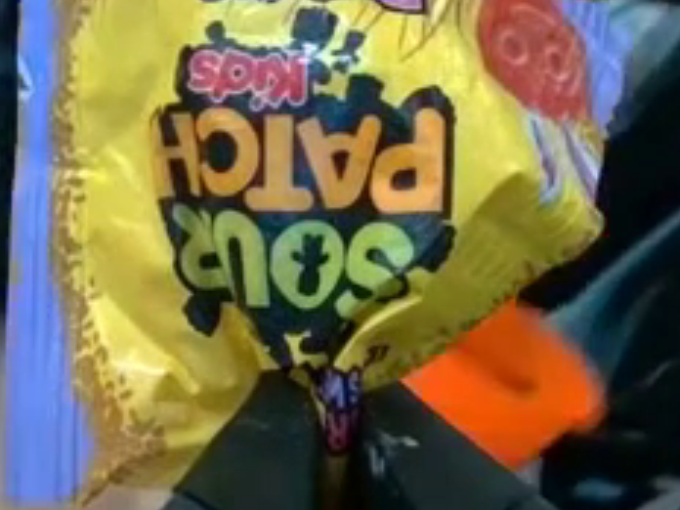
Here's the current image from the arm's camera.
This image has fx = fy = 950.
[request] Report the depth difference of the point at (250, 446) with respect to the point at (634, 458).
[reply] approx. -76.8 cm
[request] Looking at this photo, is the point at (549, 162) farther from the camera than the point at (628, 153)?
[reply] nope
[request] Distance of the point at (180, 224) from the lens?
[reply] approx. 10.3 cm
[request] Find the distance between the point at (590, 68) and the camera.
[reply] approx. 11.2 cm
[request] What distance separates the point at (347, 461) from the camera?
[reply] approx. 9.1 cm
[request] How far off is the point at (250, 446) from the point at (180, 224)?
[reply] approx. 3.0 cm
